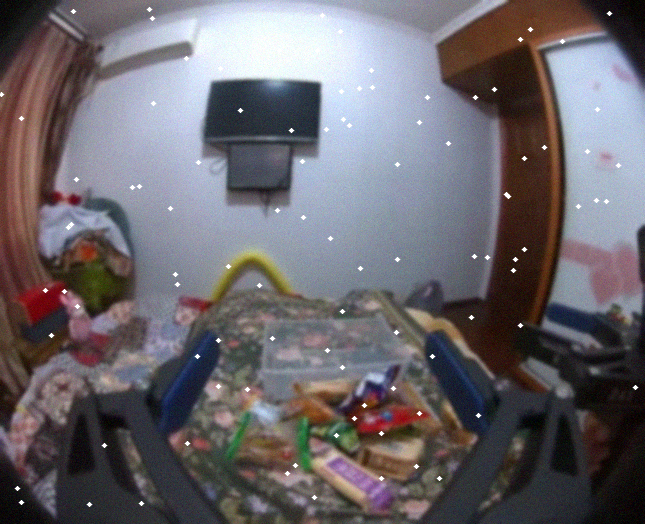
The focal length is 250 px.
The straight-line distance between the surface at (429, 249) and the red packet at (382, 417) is 184.1 centimeters.
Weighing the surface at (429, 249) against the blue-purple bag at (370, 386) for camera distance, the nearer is the blue-purple bag at (370, 386).
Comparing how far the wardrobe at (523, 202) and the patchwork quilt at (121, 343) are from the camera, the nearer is the patchwork quilt.
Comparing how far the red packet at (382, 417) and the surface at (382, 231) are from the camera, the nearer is the red packet at (382, 417).
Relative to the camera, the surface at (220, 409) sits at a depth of 33.0 centimeters.
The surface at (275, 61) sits 129.2 centimeters from the camera.
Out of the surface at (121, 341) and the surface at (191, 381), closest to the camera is the surface at (191, 381).
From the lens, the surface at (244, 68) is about 126.6 centimeters away.
